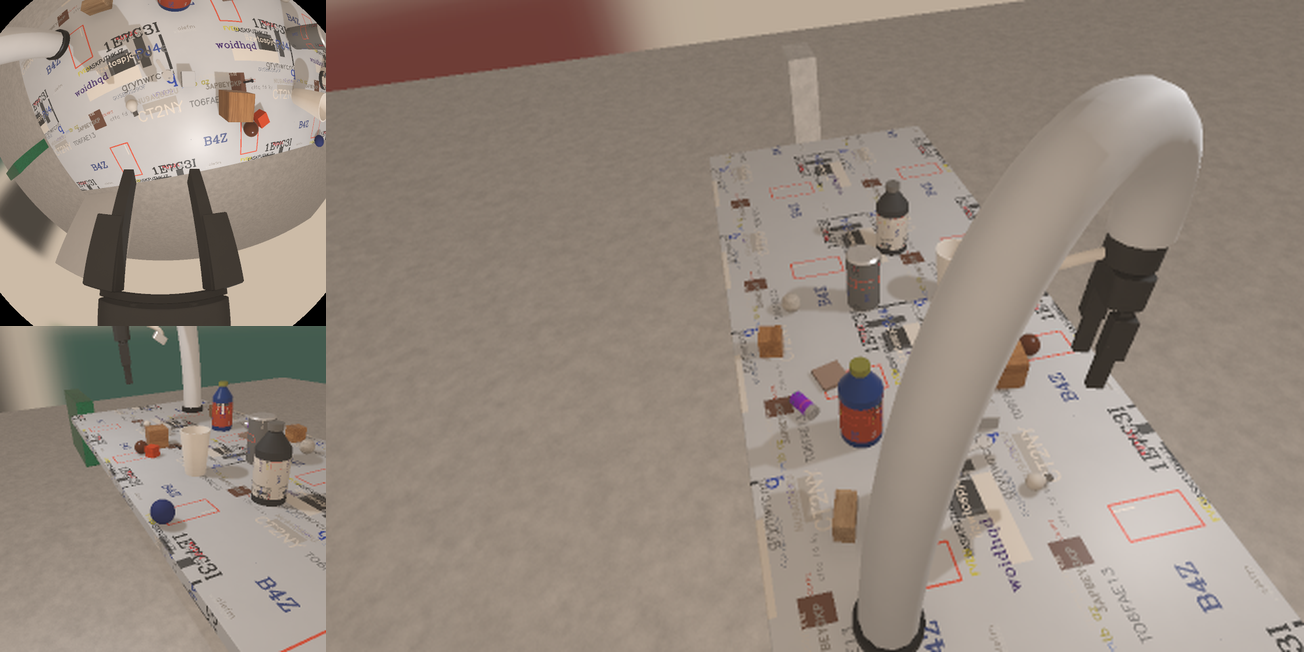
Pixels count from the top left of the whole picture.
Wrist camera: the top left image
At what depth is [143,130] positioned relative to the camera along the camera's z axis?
0.300 m

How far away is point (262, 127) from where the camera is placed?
0.237 meters

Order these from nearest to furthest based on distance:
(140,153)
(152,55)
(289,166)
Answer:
(152,55), (140,153), (289,166)

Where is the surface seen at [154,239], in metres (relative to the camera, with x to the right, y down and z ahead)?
(-0.185, 1.579, 2.327)

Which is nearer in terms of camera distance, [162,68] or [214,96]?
[162,68]

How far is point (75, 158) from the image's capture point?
36.3 cm

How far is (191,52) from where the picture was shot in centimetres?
18.9

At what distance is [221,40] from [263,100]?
17.2cm

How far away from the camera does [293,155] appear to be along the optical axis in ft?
3.307

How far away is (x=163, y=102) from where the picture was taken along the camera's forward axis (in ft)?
0.851

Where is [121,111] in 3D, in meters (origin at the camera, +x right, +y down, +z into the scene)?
(-0.097, -0.118, 0.275)

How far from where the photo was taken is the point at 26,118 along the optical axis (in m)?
0.912

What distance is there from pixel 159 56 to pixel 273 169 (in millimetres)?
1667

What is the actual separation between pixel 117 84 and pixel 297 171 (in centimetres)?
225.0

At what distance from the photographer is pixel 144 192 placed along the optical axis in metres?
1.447

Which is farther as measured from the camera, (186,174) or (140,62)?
(186,174)

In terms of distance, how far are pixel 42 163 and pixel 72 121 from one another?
186.1 cm
